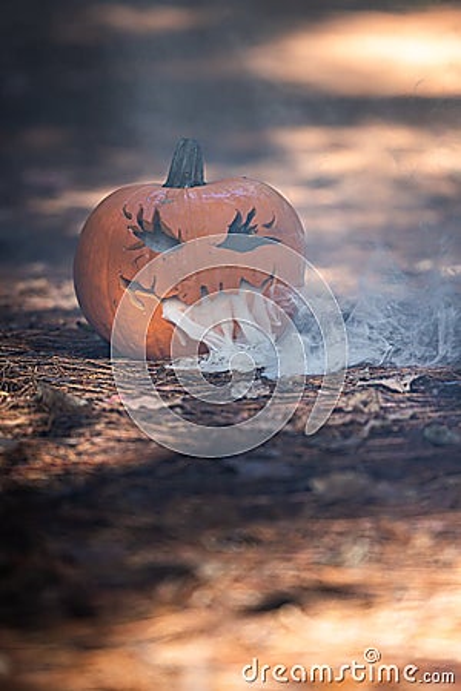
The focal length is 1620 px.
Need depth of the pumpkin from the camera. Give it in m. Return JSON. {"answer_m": 1.74}
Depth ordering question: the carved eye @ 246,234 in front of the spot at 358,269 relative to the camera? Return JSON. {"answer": true}
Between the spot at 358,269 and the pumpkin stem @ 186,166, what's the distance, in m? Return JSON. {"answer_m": 0.47}
